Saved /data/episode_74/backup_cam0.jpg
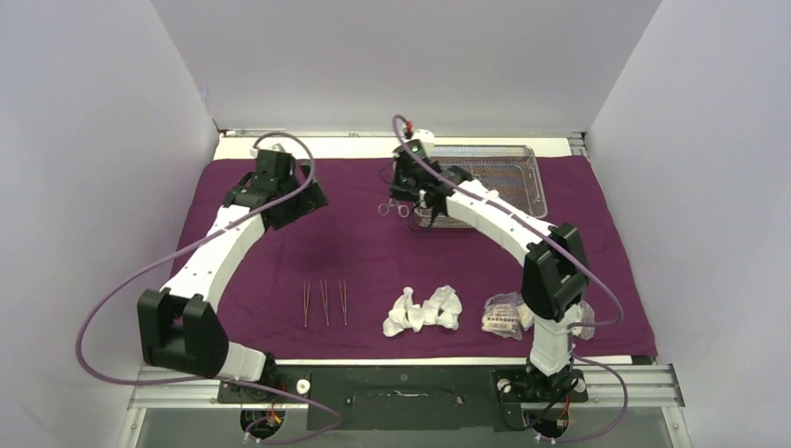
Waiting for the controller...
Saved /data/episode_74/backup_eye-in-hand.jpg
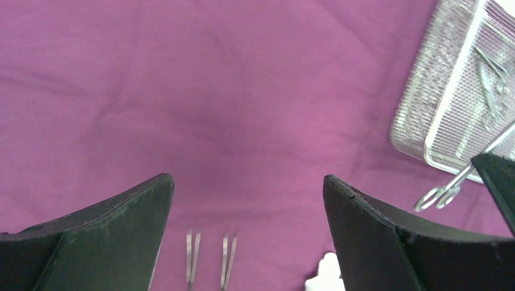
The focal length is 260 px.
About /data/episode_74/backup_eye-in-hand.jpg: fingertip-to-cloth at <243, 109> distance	16 cm.
